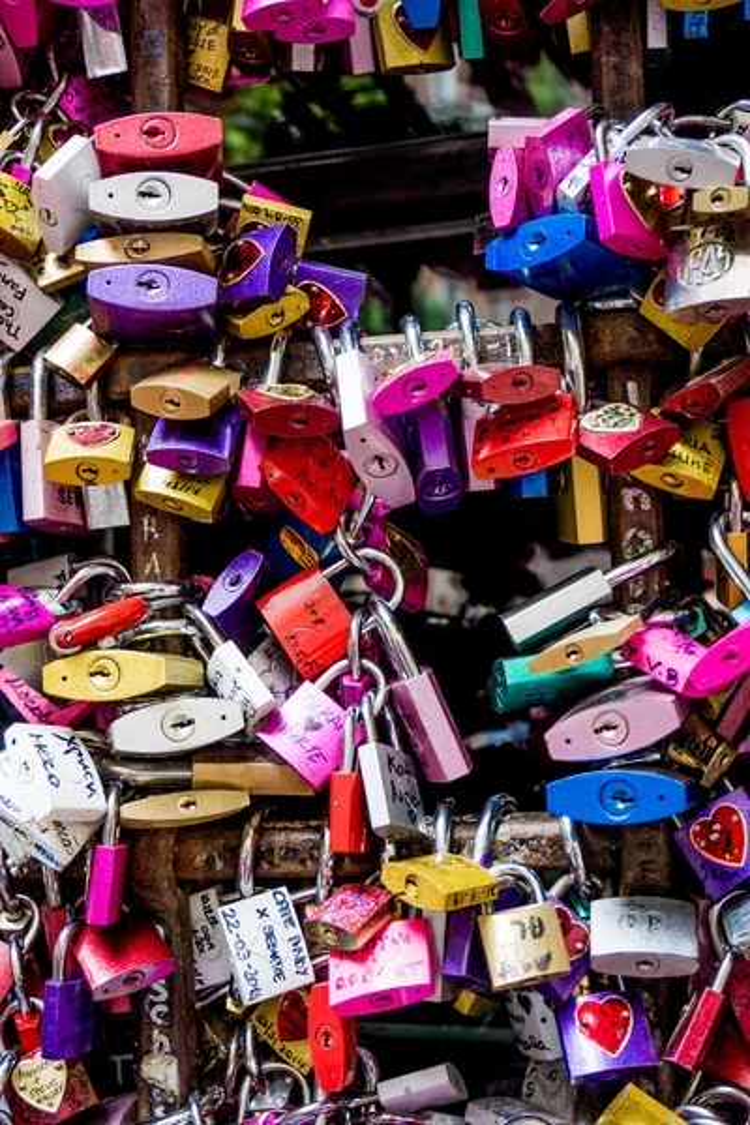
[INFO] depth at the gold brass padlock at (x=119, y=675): 61.3 centimeters
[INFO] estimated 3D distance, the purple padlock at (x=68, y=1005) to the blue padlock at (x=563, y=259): 26.7 centimeters
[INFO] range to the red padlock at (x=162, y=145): 61.5 centimeters
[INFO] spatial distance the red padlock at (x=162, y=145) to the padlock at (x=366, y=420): 10.7 centimeters
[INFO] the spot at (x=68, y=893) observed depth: 64.5 centimeters
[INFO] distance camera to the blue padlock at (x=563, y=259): 59.6 centimeters
